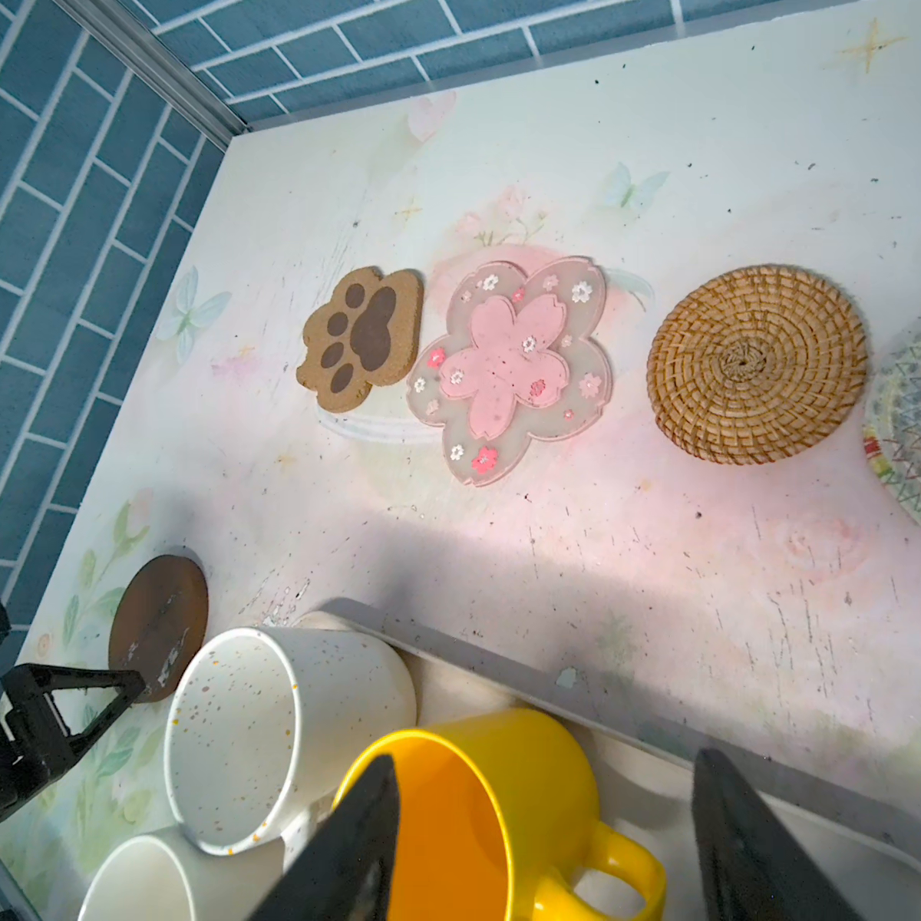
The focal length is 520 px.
- In the camera image, which way does the gripper travel when it goes straight from the speckled cream mug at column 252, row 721 over to the pale woven round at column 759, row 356: left or right?
- right
- After flipping this image so left swaps with right, is the brown disc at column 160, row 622 on the left or right?
- right
- Suppose the image is mirrored so that its left and right trade places. Is the speckled cream mug then on the right or left side?
- right
- Measured horizontally, which side edge of the photo is a shorter distance from the brown disc: left or right?
- left
- Pushing the pale woven round from its left side in the image, would it travel toward the edge or the middle of the photo?
- the edge
